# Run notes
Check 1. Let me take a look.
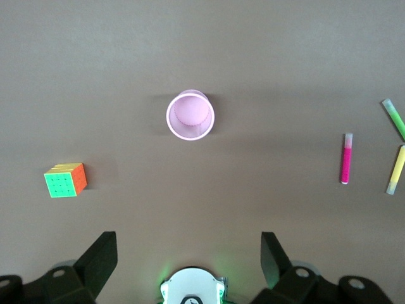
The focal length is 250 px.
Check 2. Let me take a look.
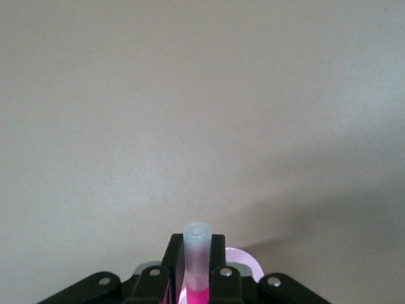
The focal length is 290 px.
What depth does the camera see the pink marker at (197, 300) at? Looks like 16.1 cm.
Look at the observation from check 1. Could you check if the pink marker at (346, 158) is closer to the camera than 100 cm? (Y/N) Y.
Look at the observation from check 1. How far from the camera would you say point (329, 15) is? Roughly 49.6 cm.
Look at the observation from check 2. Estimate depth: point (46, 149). Point (46, 149) sits about 36.6 cm away.
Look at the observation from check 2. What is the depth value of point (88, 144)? Looks like 35.8 cm.
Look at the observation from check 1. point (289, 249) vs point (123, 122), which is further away Point (289, 249) is further away.
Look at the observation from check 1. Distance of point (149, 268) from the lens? I'd estimate 71.2 cm.
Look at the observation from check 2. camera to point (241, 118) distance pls The camera is 33.2 cm from point (241, 118).
